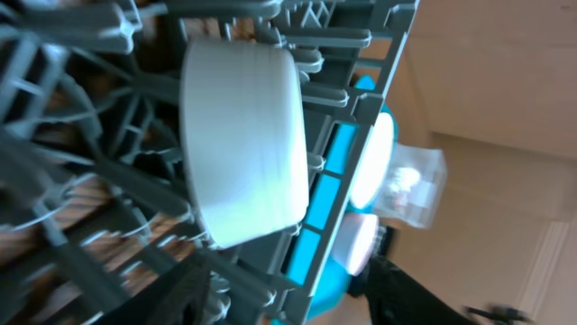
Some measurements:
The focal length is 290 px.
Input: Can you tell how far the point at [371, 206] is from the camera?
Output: roughly 0.674 m
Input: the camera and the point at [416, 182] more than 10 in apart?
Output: yes
